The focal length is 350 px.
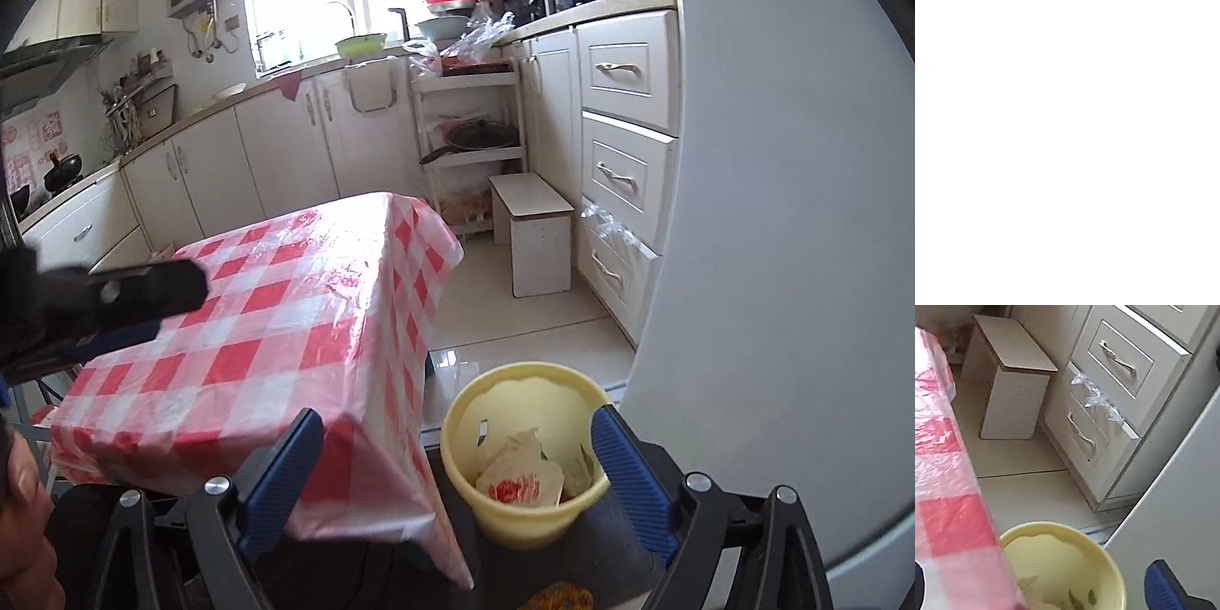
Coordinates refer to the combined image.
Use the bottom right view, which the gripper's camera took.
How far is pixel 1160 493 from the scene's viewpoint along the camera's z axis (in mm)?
543

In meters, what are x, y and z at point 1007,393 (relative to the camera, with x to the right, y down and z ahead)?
(-0.167, -0.180, 0.960)

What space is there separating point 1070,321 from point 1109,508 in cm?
54.8

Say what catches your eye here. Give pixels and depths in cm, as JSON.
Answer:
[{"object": "small white stool", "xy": [1015, 384], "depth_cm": 94.9}]

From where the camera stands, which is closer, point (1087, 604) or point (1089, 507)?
point (1087, 604)

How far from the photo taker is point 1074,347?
92.6 cm

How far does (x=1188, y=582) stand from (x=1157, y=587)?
1.499 ft

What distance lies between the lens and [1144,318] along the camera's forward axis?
71.7 centimetres

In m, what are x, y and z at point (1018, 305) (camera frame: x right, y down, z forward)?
(-0.169, -0.557, 1.174)

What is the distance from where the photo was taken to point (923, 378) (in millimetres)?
403

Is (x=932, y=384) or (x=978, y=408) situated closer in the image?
(x=932, y=384)

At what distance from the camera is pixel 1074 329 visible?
923 millimetres

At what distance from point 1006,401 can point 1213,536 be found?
2.288ft

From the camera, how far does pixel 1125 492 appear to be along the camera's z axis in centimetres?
91.2

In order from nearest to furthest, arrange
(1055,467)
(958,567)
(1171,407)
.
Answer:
(958,567) < (1171,407) < (1055,467)

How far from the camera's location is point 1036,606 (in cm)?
53.0

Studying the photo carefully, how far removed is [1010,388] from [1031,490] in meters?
0.290

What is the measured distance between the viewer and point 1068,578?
23.12 inches
